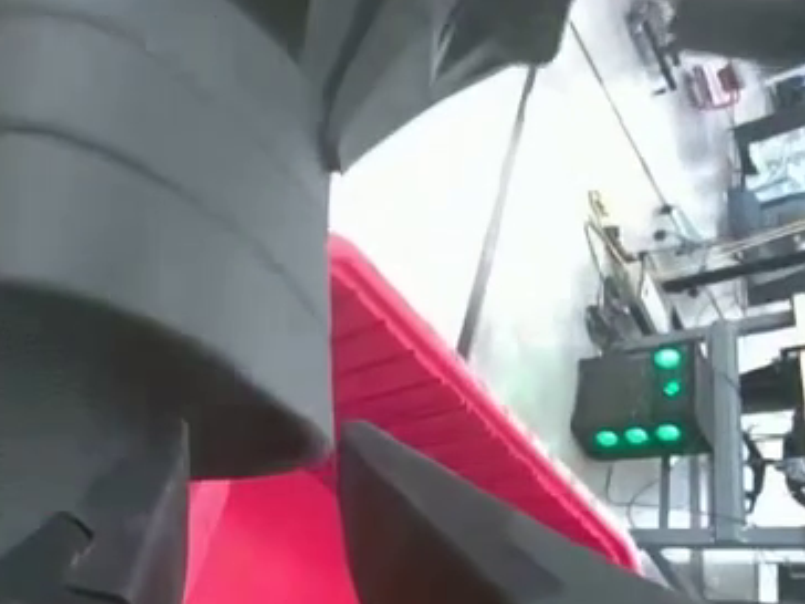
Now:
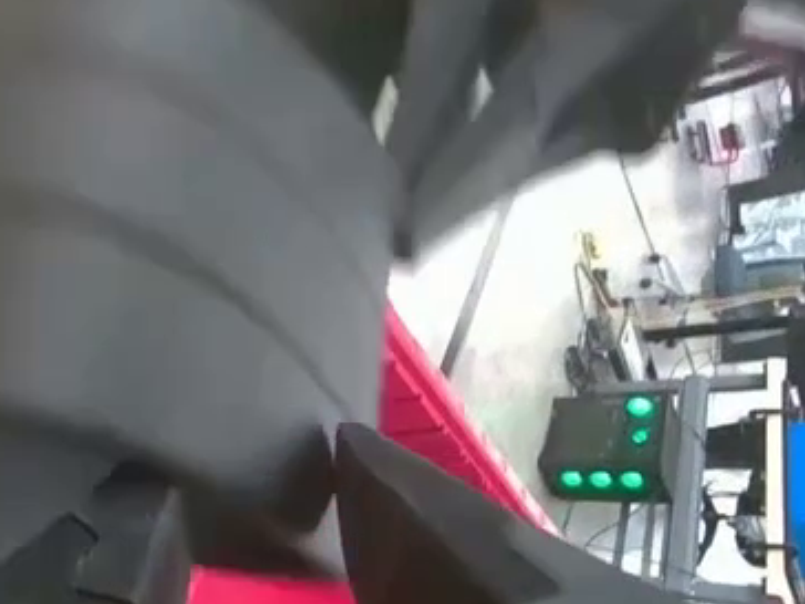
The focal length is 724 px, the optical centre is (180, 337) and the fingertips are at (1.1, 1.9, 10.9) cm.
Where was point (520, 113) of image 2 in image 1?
[417, 30]
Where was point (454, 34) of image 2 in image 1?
out of view
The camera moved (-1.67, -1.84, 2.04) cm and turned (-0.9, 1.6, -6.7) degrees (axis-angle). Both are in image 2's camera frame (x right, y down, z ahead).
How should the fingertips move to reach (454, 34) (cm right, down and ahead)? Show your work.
Same point in image 1: out of view, so can't triangulate
Depth by eye ≈ 15.4 cm
Right of the camera = (x − centre x) × depth ÷ focal length = (454 − 180) × 15.4 ÷ 724 = 5.8 cm
Down from the camera = (y − centre y) × depth ÷ focal length = (34 − 337) × 15.4 ÷ 724 = -6.4 cm
Offset = (right, down, depth) − fingertips = (5.8, -6.4, 15.4) − (1.1, 1.9, 10.9) = (4.7, -8.3, 4.5) cm
Between the fingers? no
